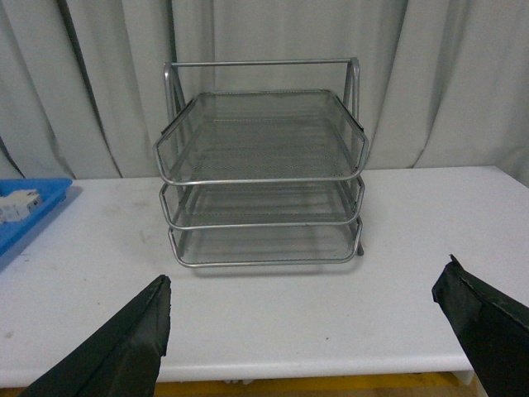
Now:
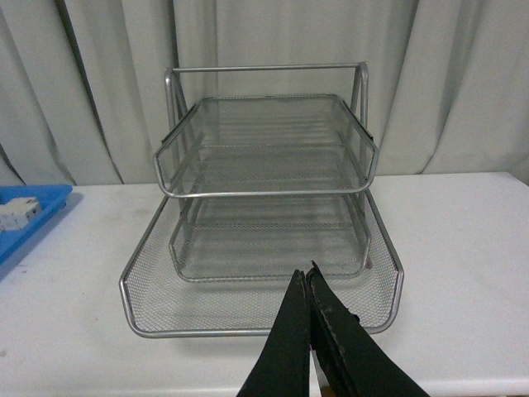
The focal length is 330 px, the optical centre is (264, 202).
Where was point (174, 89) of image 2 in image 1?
[173, 83]
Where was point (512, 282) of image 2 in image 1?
[496, 267]
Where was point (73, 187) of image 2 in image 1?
[73, 180]
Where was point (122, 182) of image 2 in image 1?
[121, 176]
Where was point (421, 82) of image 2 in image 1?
[411, 78]
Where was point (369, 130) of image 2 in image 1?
[360, 122]
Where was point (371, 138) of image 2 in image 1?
[362, 129]
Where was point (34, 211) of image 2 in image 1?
[35, 203]
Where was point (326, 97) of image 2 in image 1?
[319, 92]
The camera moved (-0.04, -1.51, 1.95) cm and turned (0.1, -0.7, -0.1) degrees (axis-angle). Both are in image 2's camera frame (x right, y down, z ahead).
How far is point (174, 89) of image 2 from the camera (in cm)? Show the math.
Same point in image 1: (173, 83)
Lens distortion: small
With the camera's turn undone = (173, 83) rotated by (-0.1, 0.7, 0.1) degrees = (178, 84)
Disparity in y = 84 - 89 = -5 px, too small to triangulate
Estimated depth ≈ 52.6 cm
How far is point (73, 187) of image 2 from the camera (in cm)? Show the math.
Same point in image 1: (73, 180)
Lens distortion: small
With the camera's turn undone = (73, 180) rotated by (-0.1, 0.7, 0.1) degrees = (78, 180)
Disparity in y = 180 - 187 = -7 px, too small to triangulate
Estimated depth ≈ 74.4 cm
